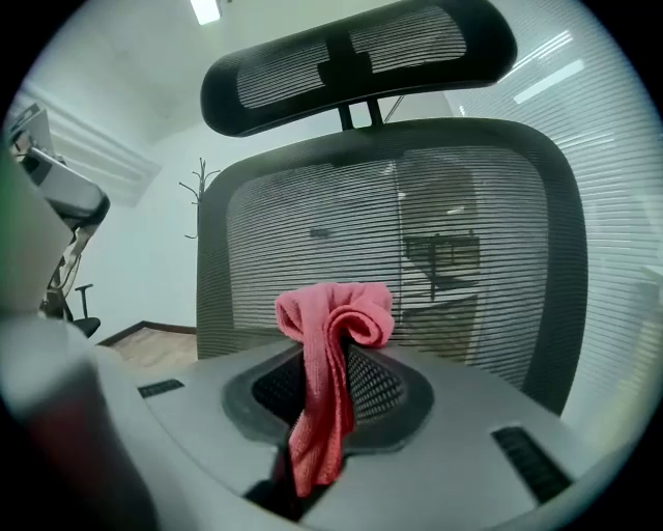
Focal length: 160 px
> Is the spot at (311,343) in excess of 6 centimeters from the lens? Return JSON.
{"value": true}
> Tell me how far into the scene the spot at (367,161) sits, measured from the camera. Measure in cm. Return JSON.
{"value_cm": 17.0}
> Is the spot at (219,303) out past 40 centimeters from the camera? Return JSON.
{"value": false}
> Measure the spot at (266,220) to the spot at (251,213), straight line. Measure in cm. Return JSON.
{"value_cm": 3.5}
> Is the gap between the camera and the spot at (338,352) smaller than 5.7 centimeters? Return JSON.
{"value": false}
> Is the spot at (251,213) farther from the camera than the spot at (321,230), or is it the other way around? Return JSON.
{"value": "spot at (251,213)"}
> From the camera, how far is the spot at (266,220) in cm? Return JSON.
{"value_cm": 20.2}
> How far are the spot at (219,303) and the spot at (311,343) from each other in cm? Return JSON.
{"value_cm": 17.8}
